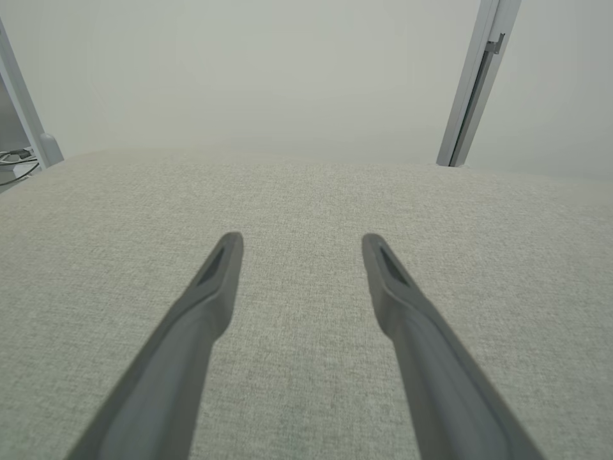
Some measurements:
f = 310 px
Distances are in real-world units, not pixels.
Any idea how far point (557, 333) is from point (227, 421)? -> 20.4 cm
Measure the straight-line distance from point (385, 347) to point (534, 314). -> 10.8 cm
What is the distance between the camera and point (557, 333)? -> 19.3 cm
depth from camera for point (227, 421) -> 15.5 cm
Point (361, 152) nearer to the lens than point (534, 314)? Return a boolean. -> false
